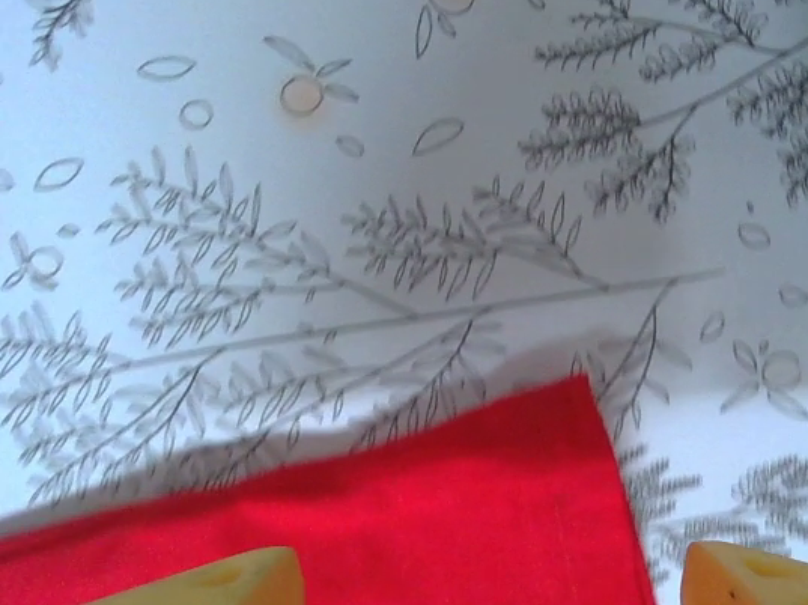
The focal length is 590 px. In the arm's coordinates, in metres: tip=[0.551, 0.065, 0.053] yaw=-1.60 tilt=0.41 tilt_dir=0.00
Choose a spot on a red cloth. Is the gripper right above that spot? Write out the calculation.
Red cloth: at (476, 578)
Going straight down, the gripper lands at: (492, 510)
Error right in the picture ~ -0.004 m
Error up in the picture ~ -0.015 m
Picture right, in the arm's axes = (cos(yaw), sin(yaw)) = (cos(-1.60), sin(-1.60)) = (-0.029, -1.000)
Picture up, in the arm's axes = (-sin(yaw), cos(yaw)) = (1.000, -0.029)
Move = error right * picture right + error up * picture up = -0.004 * (-0.029, -1.000) + (-0.015) * (1.000, -0.029) = (-0.015, 0.004) m
Target = tip + move = (0.551, 0.065) + (-0.015, 0.004) = (0.536, 0.069) m
Distance to move = sqrt((-0.015)**2 + 0.004**2) = 0.016 m
Lined up (within 0.02 m)? 0.016 < 0.02, so yes
